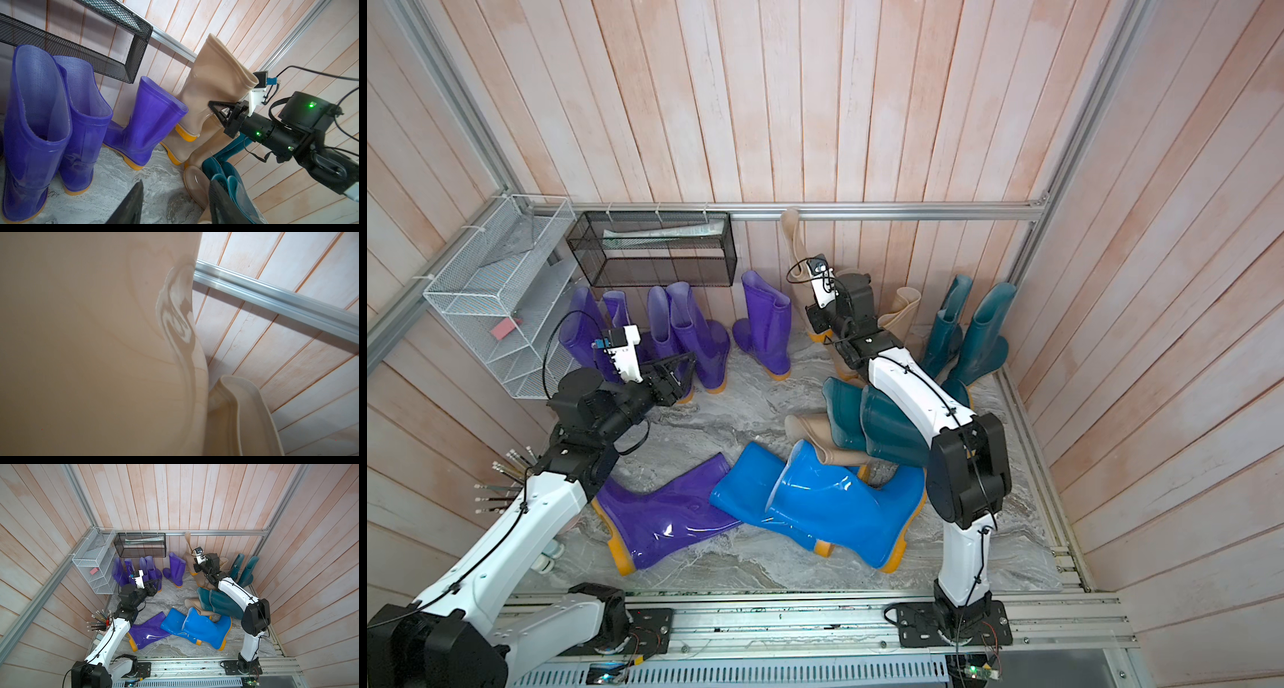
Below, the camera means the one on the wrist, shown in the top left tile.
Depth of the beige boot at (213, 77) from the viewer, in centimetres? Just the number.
29.4
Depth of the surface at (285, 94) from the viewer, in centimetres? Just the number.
66.4
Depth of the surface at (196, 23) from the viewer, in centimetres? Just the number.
44.8
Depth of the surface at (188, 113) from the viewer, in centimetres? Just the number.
37.6
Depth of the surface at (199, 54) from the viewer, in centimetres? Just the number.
30.4
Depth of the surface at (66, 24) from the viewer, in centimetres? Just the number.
30.9
